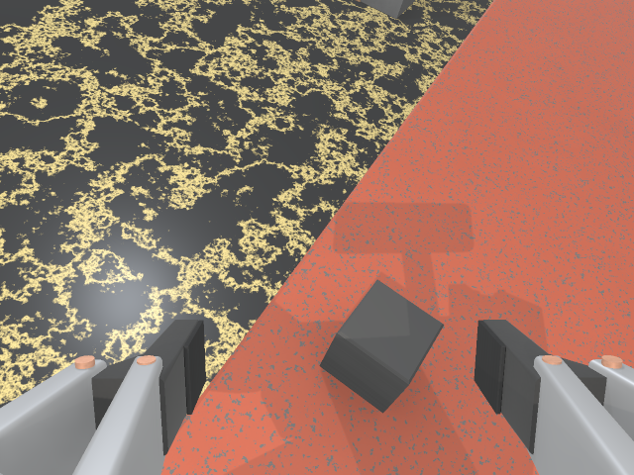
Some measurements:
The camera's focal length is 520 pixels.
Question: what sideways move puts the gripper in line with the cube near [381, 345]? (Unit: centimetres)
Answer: 1.9 centimetres right

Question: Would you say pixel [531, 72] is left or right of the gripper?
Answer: right

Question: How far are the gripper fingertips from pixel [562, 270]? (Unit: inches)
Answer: 7.7 inches

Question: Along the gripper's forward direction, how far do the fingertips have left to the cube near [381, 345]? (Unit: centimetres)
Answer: 4.0 centimetres

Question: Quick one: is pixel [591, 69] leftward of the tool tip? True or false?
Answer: false

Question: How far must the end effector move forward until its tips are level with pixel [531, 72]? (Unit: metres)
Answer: 0.303 metres

